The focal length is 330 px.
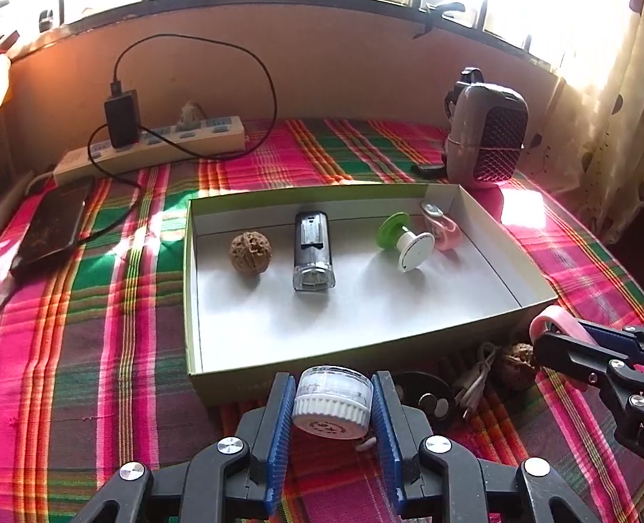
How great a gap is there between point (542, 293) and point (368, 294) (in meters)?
0.134

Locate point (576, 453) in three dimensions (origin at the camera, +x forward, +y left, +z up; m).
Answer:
(0.138, -0.165, -0.118)

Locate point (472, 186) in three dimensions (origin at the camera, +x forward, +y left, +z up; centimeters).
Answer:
(36.2, -17.8, 9.3)

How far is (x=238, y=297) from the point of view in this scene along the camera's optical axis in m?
0.210

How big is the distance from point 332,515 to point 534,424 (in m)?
0.136

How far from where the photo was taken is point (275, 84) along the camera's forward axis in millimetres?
459

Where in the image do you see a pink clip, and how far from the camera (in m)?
(444, 225), 0.272 m

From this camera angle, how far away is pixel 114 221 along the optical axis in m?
0.269

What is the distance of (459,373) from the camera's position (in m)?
0.183

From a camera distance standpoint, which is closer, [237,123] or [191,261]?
[191,261]

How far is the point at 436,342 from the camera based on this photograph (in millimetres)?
170

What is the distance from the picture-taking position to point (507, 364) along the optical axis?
0.167m

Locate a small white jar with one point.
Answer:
(331,403)

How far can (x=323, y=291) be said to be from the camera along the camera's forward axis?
22.1cm

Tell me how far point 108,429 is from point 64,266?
15.7 centimetres

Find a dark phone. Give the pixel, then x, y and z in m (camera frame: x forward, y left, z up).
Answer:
(55, 223), at (0.245, 0.260, 0.046)

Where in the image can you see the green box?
(245, 387)

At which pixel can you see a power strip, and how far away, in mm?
[154,146], 344 mm

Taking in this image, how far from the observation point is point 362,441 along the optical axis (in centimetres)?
14.7

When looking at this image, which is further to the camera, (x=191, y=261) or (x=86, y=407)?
(x=191, y=261)

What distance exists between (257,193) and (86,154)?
29.0 cm

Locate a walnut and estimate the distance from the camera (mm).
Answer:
(251, 252), 212 mm
